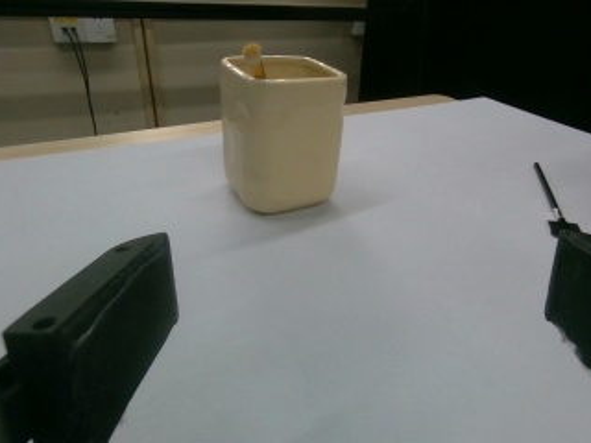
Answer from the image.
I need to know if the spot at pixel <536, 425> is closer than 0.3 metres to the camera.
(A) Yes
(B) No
A

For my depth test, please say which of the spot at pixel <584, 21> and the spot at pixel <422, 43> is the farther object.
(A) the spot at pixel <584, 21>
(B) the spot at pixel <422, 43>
B

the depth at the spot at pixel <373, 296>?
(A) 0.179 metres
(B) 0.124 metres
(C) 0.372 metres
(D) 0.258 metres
D

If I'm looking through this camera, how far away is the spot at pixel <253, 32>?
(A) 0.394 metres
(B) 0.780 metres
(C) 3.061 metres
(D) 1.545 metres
D

